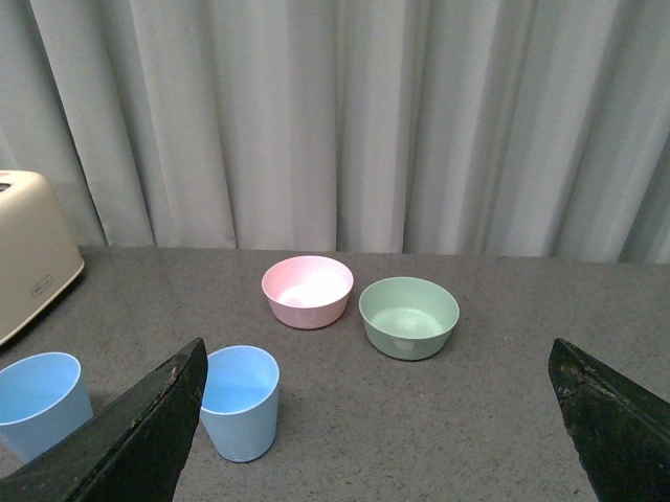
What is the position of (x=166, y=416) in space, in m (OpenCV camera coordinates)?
(-0.032, 0.031, 0.079)

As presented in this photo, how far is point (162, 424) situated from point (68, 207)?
73.5cm

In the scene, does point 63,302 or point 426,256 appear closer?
point 63,302

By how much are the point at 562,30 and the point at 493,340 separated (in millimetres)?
421

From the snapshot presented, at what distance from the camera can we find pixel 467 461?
375 mm

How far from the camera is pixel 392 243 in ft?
2.305

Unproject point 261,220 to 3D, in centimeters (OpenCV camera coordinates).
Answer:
(-12.4, -6.0, 69.6)

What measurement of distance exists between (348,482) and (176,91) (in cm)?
52.4

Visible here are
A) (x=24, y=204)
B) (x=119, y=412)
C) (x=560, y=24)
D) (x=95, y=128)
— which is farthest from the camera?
(x=95, y=128)

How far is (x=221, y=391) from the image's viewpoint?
396mm

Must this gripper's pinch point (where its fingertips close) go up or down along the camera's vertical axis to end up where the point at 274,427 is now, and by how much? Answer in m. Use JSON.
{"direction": "down", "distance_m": 0.135}

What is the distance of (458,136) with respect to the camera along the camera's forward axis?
2.039ft

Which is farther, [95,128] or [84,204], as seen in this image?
[84,204]

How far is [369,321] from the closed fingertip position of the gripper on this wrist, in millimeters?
385

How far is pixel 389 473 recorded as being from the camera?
36.5 centimetres

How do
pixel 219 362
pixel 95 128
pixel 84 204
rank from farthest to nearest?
1. pixel 84 204
2. pixel 95 128
3. pixel 219 362

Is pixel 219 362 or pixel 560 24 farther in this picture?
pixel 560 24

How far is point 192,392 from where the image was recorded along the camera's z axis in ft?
0.294

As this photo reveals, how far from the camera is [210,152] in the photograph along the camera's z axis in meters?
0.626

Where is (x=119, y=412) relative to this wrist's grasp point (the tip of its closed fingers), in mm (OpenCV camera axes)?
(-46, 5, -28)

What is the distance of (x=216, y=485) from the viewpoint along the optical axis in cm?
35.6

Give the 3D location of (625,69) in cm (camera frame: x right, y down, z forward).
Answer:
(40.7, -26.3, 58.1)

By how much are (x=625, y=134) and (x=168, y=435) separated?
2.438 ft

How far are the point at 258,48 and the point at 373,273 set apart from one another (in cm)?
35.7

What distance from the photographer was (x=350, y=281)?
21.80 inches

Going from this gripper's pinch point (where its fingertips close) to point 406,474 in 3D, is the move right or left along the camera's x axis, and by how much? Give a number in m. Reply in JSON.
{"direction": "right", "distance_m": 0.054}

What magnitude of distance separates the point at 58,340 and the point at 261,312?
0.831 feet
